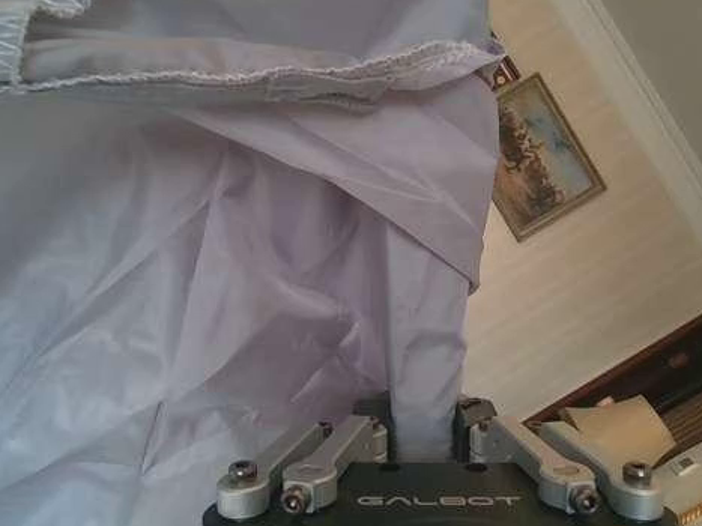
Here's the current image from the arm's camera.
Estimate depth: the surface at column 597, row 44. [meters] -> 3.408 m, roughly.
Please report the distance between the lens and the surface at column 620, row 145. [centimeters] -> Roughly 343.3 cm.
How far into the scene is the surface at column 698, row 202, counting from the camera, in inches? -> It's roughly 133.8 in from the lens.
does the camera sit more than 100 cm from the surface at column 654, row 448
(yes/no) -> yes
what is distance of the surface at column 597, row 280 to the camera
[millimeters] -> About 3503 mm.
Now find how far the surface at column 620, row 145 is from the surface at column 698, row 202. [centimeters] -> ~58.5 cm
